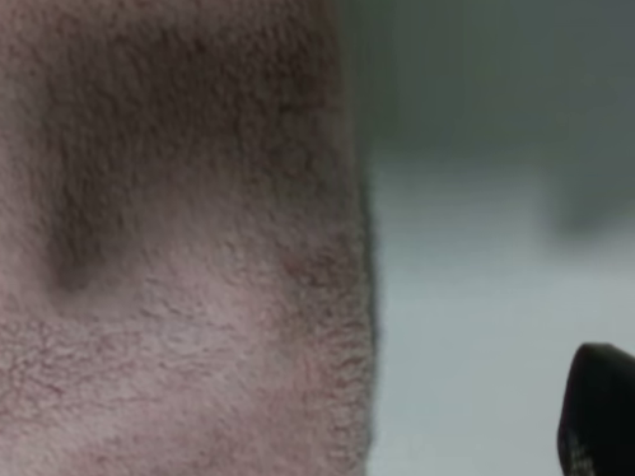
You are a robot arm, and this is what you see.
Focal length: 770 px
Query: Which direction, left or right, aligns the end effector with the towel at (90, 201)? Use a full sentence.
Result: Aligning the TCP with the towel at (90, 201) requires a shift to the left.
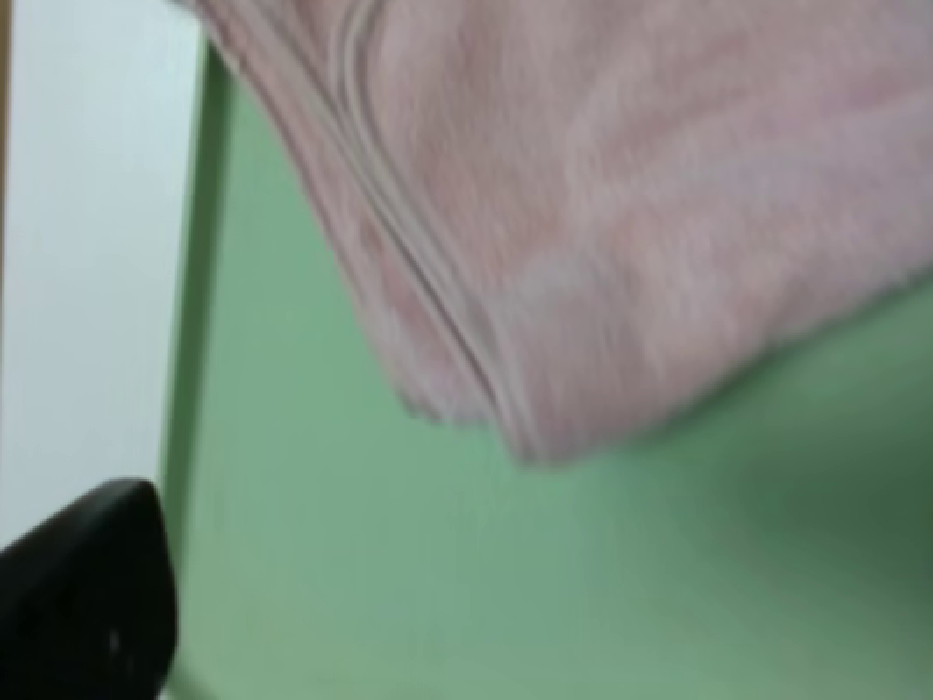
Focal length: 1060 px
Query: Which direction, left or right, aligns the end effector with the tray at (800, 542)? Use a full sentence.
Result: Aligning the TCP with the tray at (800, 542) requires a shift to the right.
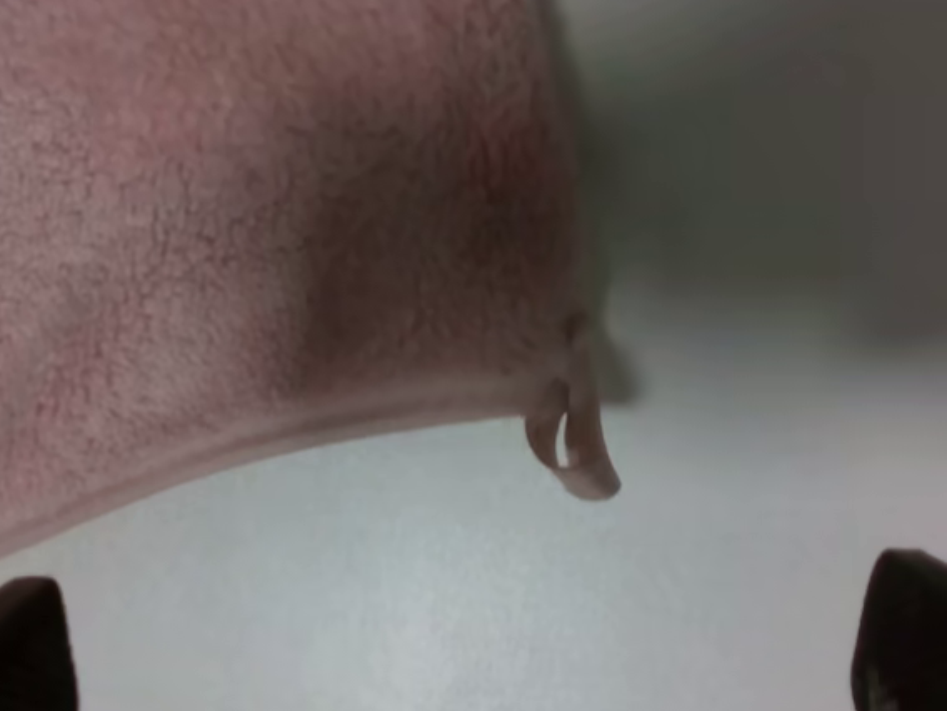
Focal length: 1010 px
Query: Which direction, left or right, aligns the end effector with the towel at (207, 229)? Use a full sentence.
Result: Aligning the TCP with the towel at (207, 229) requires a shift to the left.
